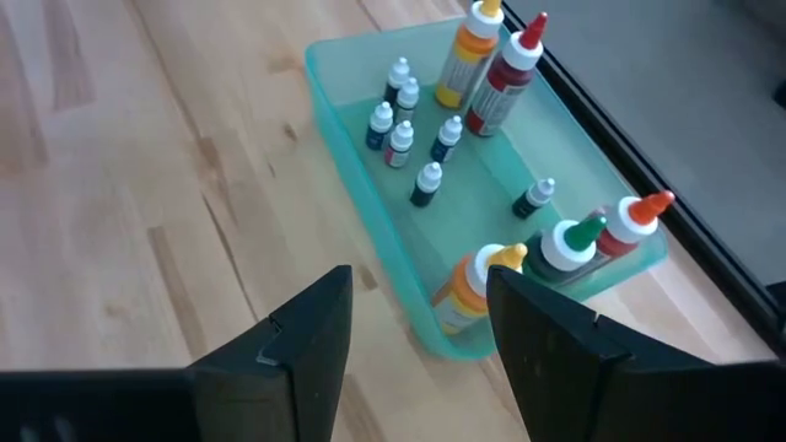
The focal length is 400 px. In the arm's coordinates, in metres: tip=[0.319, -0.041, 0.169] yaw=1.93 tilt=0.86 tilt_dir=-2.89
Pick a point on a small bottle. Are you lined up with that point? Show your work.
Small bottle: pixel (381, 122)
Spot straight below the gripper: (375, 375)
Gap right in the picture ≈ -0.003 m
Gap up in the picture ≈ 0.184 m
Picture right, in the arm's axes = (cos(yaw), sin(yaw)) = (cos(1.93), sin(1.93)) = (-0.352, 0.936)
Picture up, in the arm's axes = (-sin(yaw), cos(yaw)) = (-0.936, -0.352)
Move = gap right × picture right + gap up × picture up = -0.003 × (-0.352, 0.936) + 0.184 × (-0.936, -0.352) = (-0.171, -0.068) m
New position = tip + move = (0.319, -0.041) + (-0.171, -0.068) = (0.148, -0.109) m
Distance to move = √((-0.171)² + (-0.068)²) = 0.184 m
Lined up (within 0.02 m)? 0.184 ≥ 0.02, so no
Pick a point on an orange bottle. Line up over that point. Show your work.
Orange bottle: pixel (459, 298)
Spot straight below the gripper: (375, 375)
Gap right in the picture ≈ 0.039 m
Gap up in the picture ≈ 0.031 m
Picture right, in the arm's axes = (cos(yaw), sin(yaw)) = (cos(1.93), sin(1.93)) = (-0.352, 0.936)
Picture up, in the arm's axes = (-sin(yaw), cos(yaw)) = (-0.936, -0.352)
Move = gap right × picture right + gap up × picture up = 0.039 × (-0.352, 0.936) + 0.031 × (-0.936, -0.352) = (-0.043, 0.026) m
New position = tip + move = (0.319, -0.041) + (-0.043, 0.026) = (0.276, -0.015) m
Distance to move = √((-0.043)² + 0.026²) = 0.050 m
Lined up before moving (within 0.02 m)? 0.050 ≥ 0.02, so no
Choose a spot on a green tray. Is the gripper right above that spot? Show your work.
Green tray: pixel (542, 147)
Spot straight below the gripper: (375, 375)
Gap right in the picture ≈ 0.157 m
Gap up in the picture ≈ 0.209 m
Picture right, in the arm's axes = (cos(yaw), sin(yaw)) = (cos(1.93), sin(1.93)) = (-0.352, 0.936)
Picture up, in the arm's axes = (-sin(yaw), cos(yaw)) = (-0.936, -0.352)
Move = gap right × picture right + gap up × picture up = 0.157 × (-0.352, 0.936) + 0.209 × (-0.936, -0.352) = (-0.251, 0.073) m
New position = tip + move = (0.319, -0.041) + (-0.251, 0.073) = (0.068, 0.032) m
Distance to move = √((-0.251)² + 0.073²) = 0.261 m
Lined up (within 0.02 m)? 0.261 ≥ 0.02, so no
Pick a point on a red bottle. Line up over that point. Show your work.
Red bottle: pixel (511, 71)
Spot straight below the gripper: (375, 375)
Gap right in the picture ≈ 0.094 m
Gap up in the picture ≈ 0.213 m
Picture right, in the arm's axes = (cos(yaw), sin(yaw)) = (cos(1.93), sin(1.93)) = (-0.352, 0.936)
Picture up, in the arm's axes = (-sin(yaw), cos(yaw)) = (-0.936, -0.352)
Move = gap right × picture right + gap up × picture up = 0.094 × (-0.352, 0.936) + 0.213 × (-0.936, -0.352) = (-0.232, 0.013) m
New position = tip + move = (0.319, -0.041) + (-0.232, 0.013) = (0.087, -0.028) m
Distance to move = √((-0.232)² + 0.013²) = 0.232 m
Lined up before moving (within 0.02 m)? 0.232 ≥ 0.02, so no
